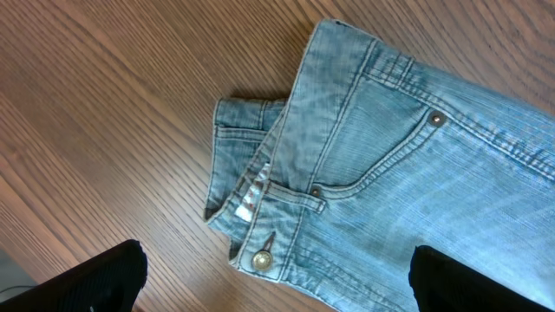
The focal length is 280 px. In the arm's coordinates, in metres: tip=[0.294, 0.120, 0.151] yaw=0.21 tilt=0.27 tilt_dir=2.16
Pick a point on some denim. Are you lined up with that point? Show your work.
Denim: pixel (408, 156)
Where the gripper would land: (294, 166)
Error right in the picture ≈ 0.089 m
Error up in the picture ≈ 0.010 m
Picture right, in the arm's axes = (cos(yaw), sin(yaw)) = (cos(0.21), sin(0.21)) = (0.978, 0.208)
Picture up, in the arm's axes = (-sin(yaw), cos(yaw)) = (-0.208, 0.978)
Move = error right × picture right + error up × picture up = 0.089 × (0.978, 0.208) + 0.010 × (-0.208, 0.978) = (0.085, 0.028) m
New position = tip + move = (0.294, 0.120) + (0.085, 0.028) = (0.379, 0.148) m
Distance to move = √(0.085² + 0.028²) = 0.089 m
Lined up (within 0.02 m)? 0.089 ≥ 0.02, so no
